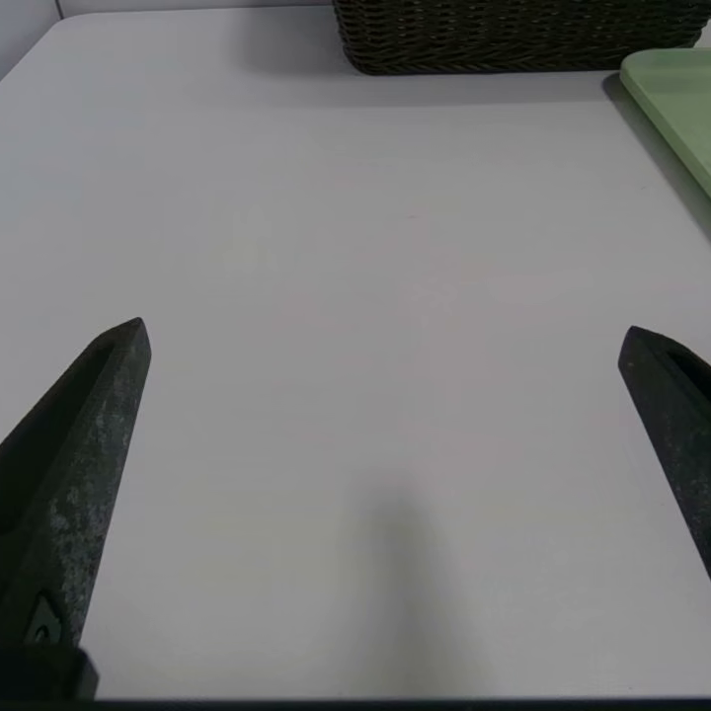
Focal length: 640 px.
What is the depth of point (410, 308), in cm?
26.4
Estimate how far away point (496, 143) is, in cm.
36.3
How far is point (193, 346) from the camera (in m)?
0.253
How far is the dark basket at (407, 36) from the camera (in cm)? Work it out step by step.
Physical size ≈ 23.4 cm
Edge pixels: (342, 37), (697, 37)
Apparent size = 697 − 342 = 355 px
Distance = focal length × physical size ÷ apparent size = 640 × 23.4 ÷ 355 = 42.2 cm
